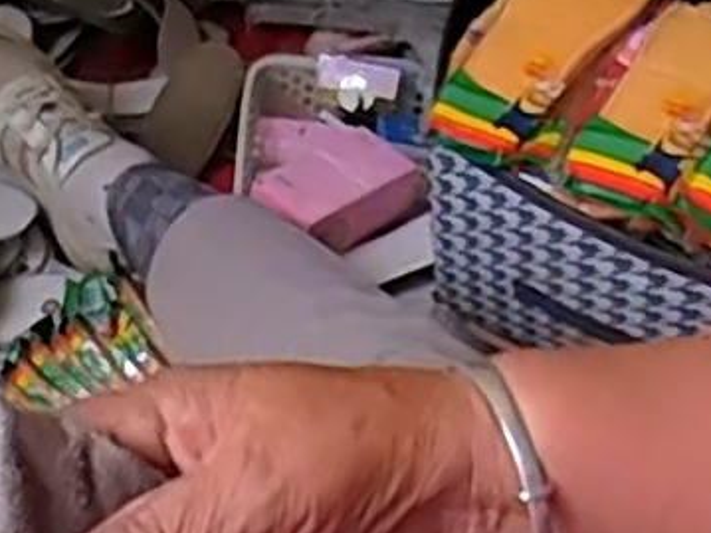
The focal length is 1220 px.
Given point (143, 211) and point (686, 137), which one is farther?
point (143, 211)

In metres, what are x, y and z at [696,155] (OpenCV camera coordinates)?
(0.178, -0.058, 0.653)

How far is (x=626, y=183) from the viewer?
65.0 cm

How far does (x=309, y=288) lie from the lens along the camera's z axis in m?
0.717

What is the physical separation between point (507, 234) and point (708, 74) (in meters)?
0.143

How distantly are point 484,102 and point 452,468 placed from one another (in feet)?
1.365

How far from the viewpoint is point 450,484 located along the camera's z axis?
31.8 cm

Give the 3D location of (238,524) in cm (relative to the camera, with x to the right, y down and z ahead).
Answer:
(-2.9, 6.3, 29.7)

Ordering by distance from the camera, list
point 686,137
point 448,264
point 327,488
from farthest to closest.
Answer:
1. point 448,264
2. point 686,137
3. point 327,488

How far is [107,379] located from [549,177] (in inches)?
14.03

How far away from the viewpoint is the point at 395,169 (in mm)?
927

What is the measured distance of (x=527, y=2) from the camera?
29.83 inches

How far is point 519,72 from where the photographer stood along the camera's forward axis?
28.18 inches

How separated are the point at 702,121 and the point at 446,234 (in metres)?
0.183

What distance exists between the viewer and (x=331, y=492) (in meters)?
0.300

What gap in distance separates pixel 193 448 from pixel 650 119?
17.11 inches

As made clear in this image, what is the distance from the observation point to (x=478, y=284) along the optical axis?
31.59 inches

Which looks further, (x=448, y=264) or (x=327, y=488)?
(x=448, y=264)

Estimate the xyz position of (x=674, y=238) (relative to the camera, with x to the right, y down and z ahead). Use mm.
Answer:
(168, -15, 659)

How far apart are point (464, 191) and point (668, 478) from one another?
419 millimetres

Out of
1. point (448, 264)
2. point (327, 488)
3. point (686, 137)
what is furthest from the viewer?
point (448, 264)

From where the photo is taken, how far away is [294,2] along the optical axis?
3.814 ft

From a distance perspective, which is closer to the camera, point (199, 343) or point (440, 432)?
point (440, 432)
